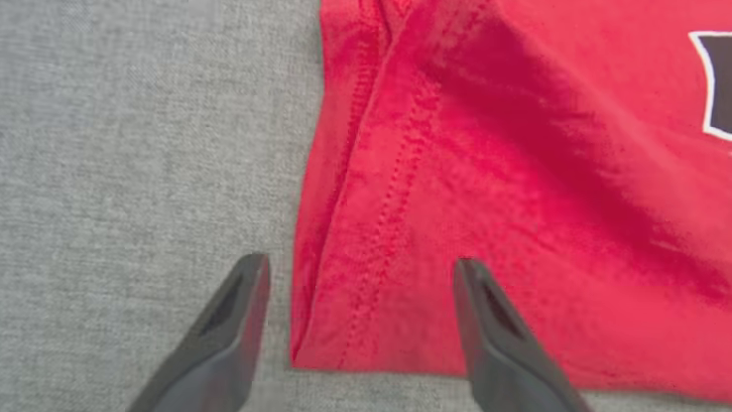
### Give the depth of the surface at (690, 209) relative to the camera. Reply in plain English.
Looks like 6.0 inches.

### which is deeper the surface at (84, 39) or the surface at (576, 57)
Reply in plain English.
My answer is the surface at (576, 57).

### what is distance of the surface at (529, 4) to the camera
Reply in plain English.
7.1 inches or so.

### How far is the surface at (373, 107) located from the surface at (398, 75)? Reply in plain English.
Straight line: 0.5 inches.

